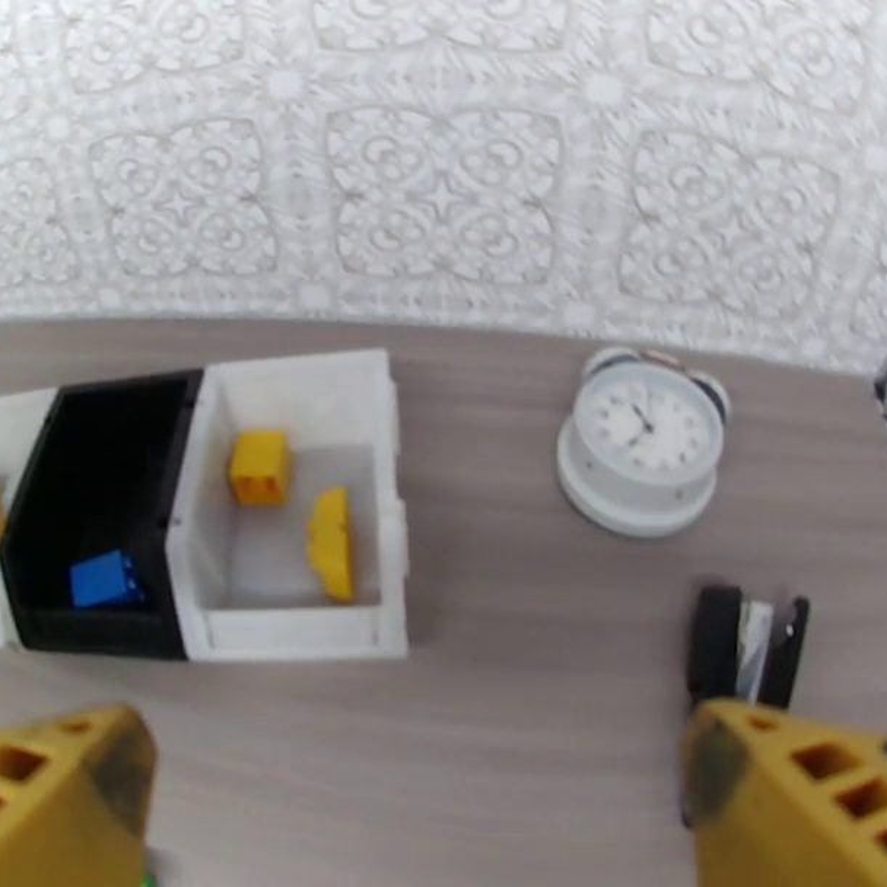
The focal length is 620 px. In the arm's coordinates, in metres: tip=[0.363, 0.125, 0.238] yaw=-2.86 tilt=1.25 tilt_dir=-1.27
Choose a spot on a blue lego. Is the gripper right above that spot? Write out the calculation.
Blue lego: pixel (104, 579)
Where the gripper would land: (454, 861)
Gap right in the image ≈ -0.207 m
Gap up in the image ≈ 0.144 m
Image right, in the arm's axes = (cos(yaw), sin(yaw)) = (cos(-2.86), sin(-2.86)) = (-0.961, -0.278)
Image up, in the arm's axes = (-sin(yaw), cos(yaw)) = (0.278, -0.961)
Move = gap right × image right + gap up × image up = -0.207 × (-0.961, -0.278) + 0.144 × (0.278, -0.961) = (0.239, -0.081) m
Target = tip + move = (0.363, 0.125) + (0.239, -0.081) = (0.602, 0.044) m
Distance to move = √(0.239² + (-0.081)²) = 0.252 m
Lined up (within 0.02 m)? 0.252 ≥ 0.02, so no
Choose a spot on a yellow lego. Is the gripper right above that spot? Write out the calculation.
Yellow lego: pixel (257, 476)
Where the gripper would land: (454, 861)
Gap right in the image ≈ -0.118 m
Gap up in the image ≈ 0.225 m
Image right, in the arm's axes = (cos(yaw), sin(yaw)) = (cos(-2.86), sin(-2.86)) = (-0.961, -0.278)
Image up, in the arm's axes = (-sin(yaw), cos(yaw)) = (0.278, -0.961)
Move = gap right × image right + gap up × image up = -0.118 × (-0.961, -0.278) + 0.225 × (0.278, -0.961) = (0.176, -0.183) m
Target = tip + move = (0.363, 0.125) + (0.176, -0.183) = (0.539, -0.058) m
Distance to move = √(0.176² + (-0.183)²) = 0.254 m
Lined up (within 0.02 m)? 0.254 ≥ 0.02, so no
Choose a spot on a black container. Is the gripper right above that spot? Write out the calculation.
Black container: pixel (99, 479)
Where the gripper would land: (454, 861)
Gap right in the image ≈ -0.259 m
Gap up in the image ≈ 0.245 m
Image right, in the arm's axes = (cos(yaw), sin(yaw)) = (cos(-2.86), sin(-2.86)) = (-0.961, -0.278)
Image up, in the arm's axes = (-sin(yaw), cos(yaw)) = (0.278, -0.961)
Move = gap right × image right + gap up × image up = -0.259 × (-0.961, -0.278) + 0.245 × (0.278, -0.961) = (0.317, -0.163) m
Target = tip + move = (0.363, 0.125) + (0.317, -0.163) = (0.680, -0.038) m
Distance to move = √(0.317² + (-0.163)²) = 0.356 m
Lined up (within 0.02 m)? 0.356 ≥ 0.02, so no
